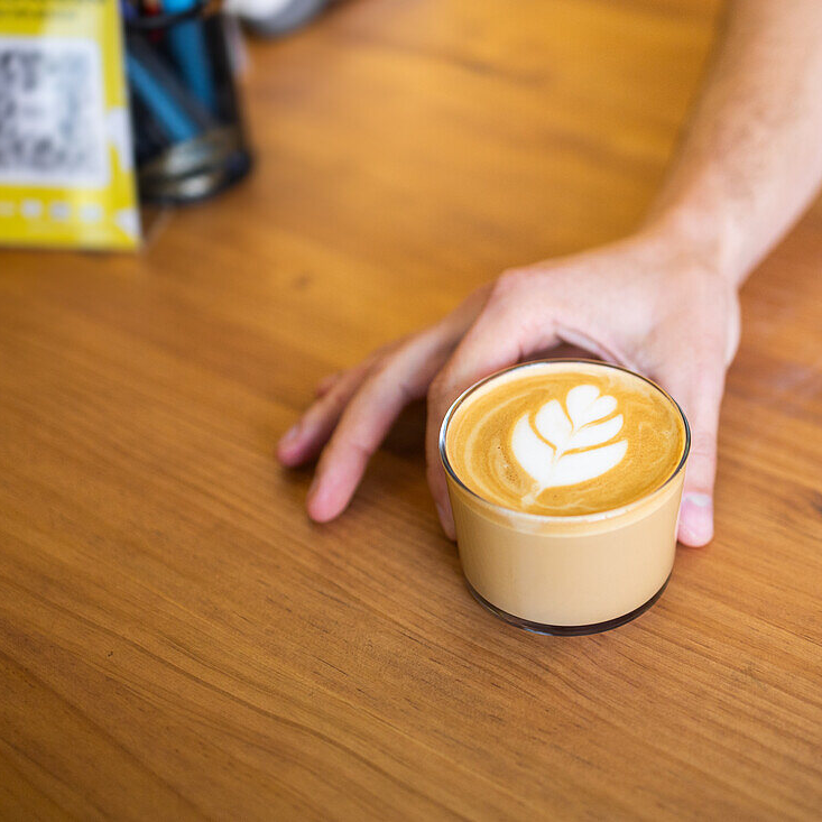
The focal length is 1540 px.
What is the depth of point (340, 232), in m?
0.76
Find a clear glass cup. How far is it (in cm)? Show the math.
Location: (565, 547)
Edge pixels: (456, 535), (674, 554)
Size in the image = sqrt((674 - 456)^2 + (554 - 535)^2) = 219 px
True size ≈ 7.3 cm
Depth = focal length * true size / size in the image = 1540 * 7.3 / 219 = 51.3 cm
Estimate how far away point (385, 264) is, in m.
0.73
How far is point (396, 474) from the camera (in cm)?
61.2
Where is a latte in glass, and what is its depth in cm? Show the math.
Location: (565, 491)
Edge pixels: (557, 360), (573, 633)
Size in the image = sqrt((573 - 557)^2 + (633 - 360)^2) = 273 px
True size ≈ 9.3 cm
Depth = focal length * true size / size in the image = 1540 * 9.3 / 273 = 52.5 cm
